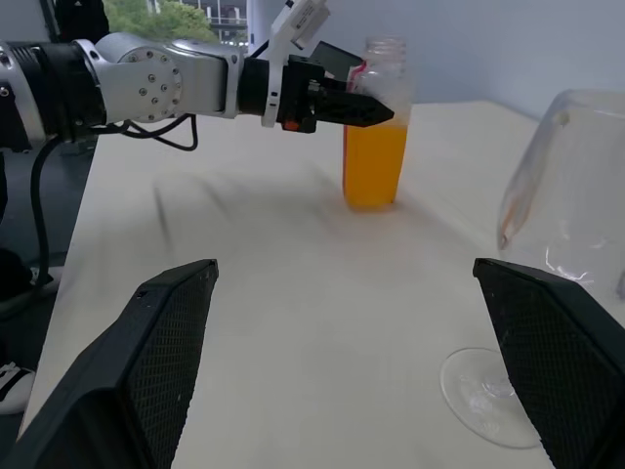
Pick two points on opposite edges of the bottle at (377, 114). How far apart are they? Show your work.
Actual span ≈ 17.6 cm
Opposite edges: (368, 209), (386, 37)
Span in pixels = √((386 - 368)² + (209 - 37)²) = 173 px
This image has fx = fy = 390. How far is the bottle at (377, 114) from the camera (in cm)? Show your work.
Distance = focal length × actual span / span in pixels = 390 × 17.6 / 173 = 39.7 cm
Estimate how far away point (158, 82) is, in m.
0.30
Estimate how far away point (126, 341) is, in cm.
6.3
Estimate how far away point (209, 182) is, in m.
0.46
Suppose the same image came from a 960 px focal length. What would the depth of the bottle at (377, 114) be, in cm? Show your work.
Distance = focal length × actual span / span in pixels = 960 × 17.6 / 173 = 97.7 cm
